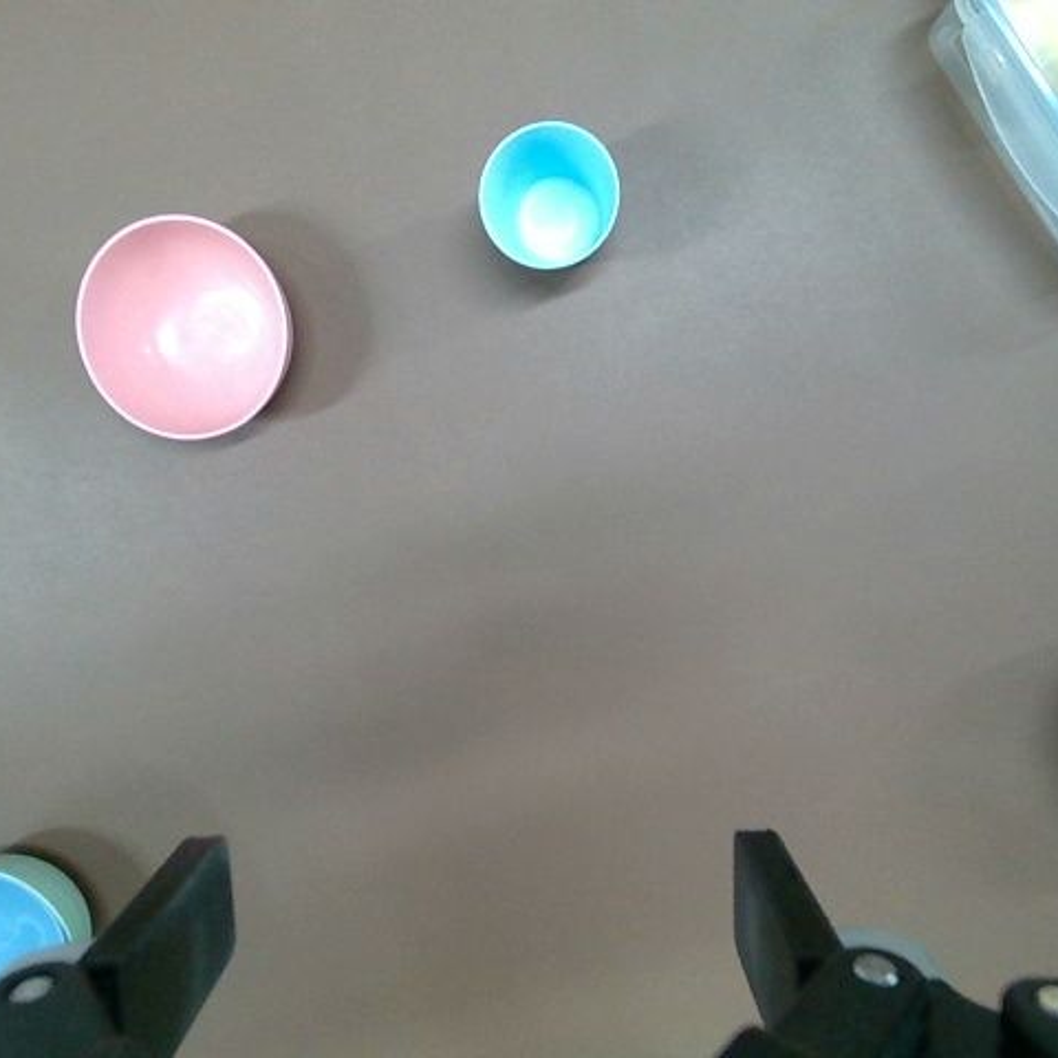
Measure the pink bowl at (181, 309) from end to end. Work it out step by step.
True size ~ 13.4 cm
Opposite edges: (108, 401), (256, 253)
Apparent size = sqrt((256 - 108)**2 + (401 - 253)**2) = 209 px
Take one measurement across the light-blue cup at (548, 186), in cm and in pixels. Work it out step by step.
True size ~ 9.1 cm
Opposite edges: (548, 122), (548, 270)
Apparent size = 270 - 122 = 148 px
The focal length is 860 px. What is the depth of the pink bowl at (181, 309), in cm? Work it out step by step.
Distance = focal length * true size / apparent size = 860 * 13.4 / 209 = 55.1 cm
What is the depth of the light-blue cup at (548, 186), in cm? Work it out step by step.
Distance = focal length * true size / apparent size = 860 * 9.1 / 148 = 52.9 cm
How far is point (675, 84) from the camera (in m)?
0.518
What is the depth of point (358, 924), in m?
0.644
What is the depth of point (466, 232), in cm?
54.5
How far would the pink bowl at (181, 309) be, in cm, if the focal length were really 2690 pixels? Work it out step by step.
Distance = focal length * true size / apparent size = 2690 * 13.4 / 209 = 172.5 cm
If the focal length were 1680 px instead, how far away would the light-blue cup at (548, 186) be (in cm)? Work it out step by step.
Distance = focal length * true size / apparent size = 1680 * 9.1 / 148 = 103.3 cm
